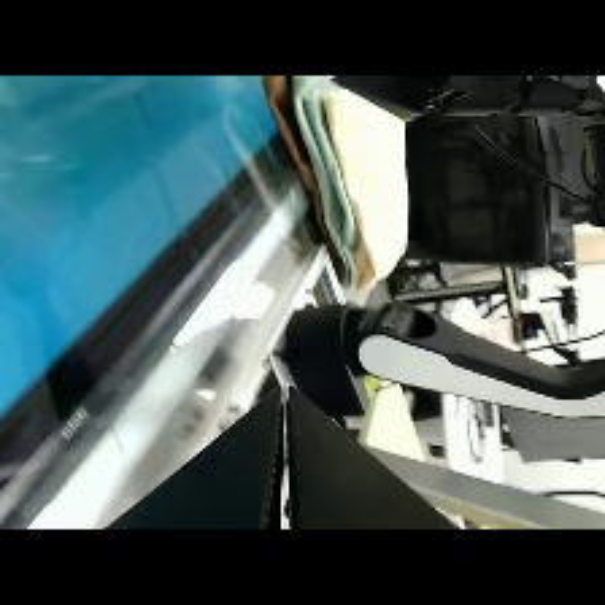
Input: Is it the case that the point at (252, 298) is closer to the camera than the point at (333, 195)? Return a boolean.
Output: true
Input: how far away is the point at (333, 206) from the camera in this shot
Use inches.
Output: 35.6 inches
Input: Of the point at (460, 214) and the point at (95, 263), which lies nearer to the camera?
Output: the point at (95, 263)
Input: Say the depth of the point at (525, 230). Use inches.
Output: 62.9 inches
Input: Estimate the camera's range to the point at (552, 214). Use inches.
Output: 62.1 inches
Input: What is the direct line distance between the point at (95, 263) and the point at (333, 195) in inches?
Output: 18.1 inches
